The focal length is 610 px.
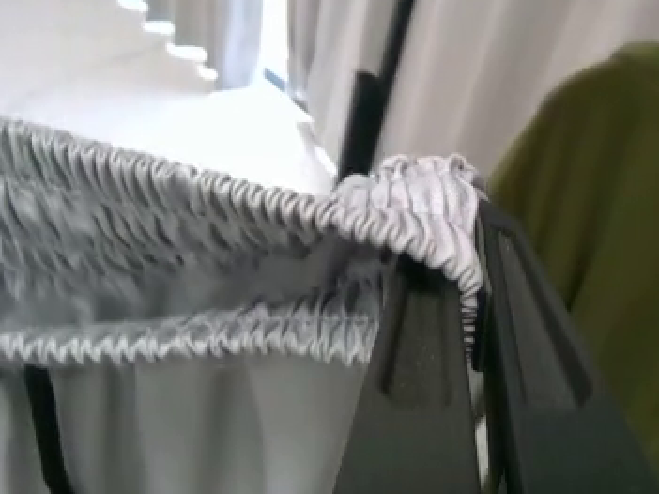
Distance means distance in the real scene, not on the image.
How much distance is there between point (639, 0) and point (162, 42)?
166.8 centimetres

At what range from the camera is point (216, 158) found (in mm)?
1765

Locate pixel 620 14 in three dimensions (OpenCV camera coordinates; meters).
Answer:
(0.541, -0.435, 1.062)

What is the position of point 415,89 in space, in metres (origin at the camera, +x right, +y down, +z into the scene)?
(0.223, -0.405, 1.537)

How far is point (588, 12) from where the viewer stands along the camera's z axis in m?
1.115

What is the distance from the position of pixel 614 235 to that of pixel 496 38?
0.979m

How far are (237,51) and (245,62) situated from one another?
4.3 cm

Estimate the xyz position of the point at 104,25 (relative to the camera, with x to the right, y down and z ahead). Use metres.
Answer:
(-0.783, -0.781, 2.231)

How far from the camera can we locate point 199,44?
214.4 centimetres

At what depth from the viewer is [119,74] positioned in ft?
6.620

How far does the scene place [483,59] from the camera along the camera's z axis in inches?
51.35

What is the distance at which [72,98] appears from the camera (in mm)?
1880

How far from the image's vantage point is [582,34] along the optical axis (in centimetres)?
113.7

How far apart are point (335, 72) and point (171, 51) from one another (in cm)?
73.7

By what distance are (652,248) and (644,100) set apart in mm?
116

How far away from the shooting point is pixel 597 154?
0.383 m

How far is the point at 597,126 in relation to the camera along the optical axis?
1.229 ft
